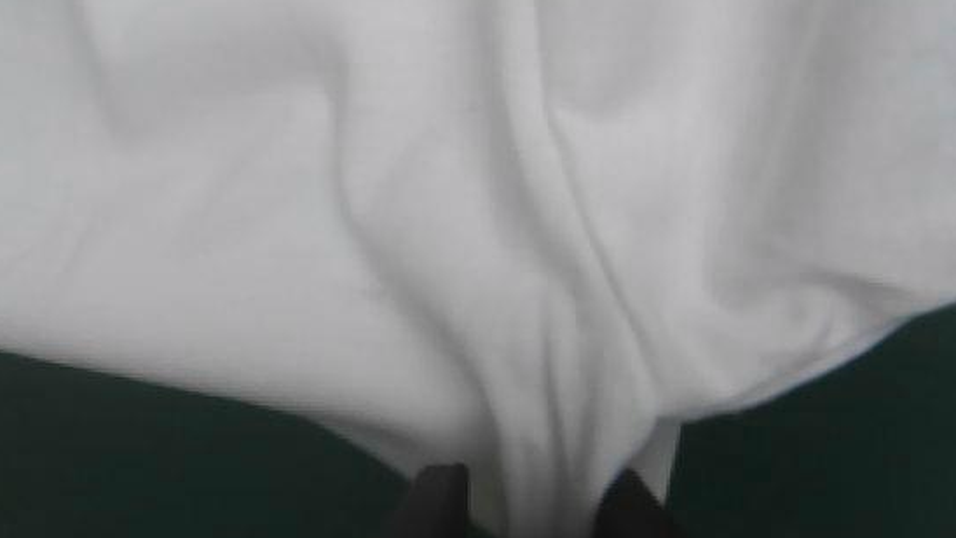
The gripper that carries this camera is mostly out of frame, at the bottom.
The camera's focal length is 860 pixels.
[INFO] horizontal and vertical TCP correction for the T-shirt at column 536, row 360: Right by 0 centimetres, then up by 2 centimetres
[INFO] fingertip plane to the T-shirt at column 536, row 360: 1 centimetre
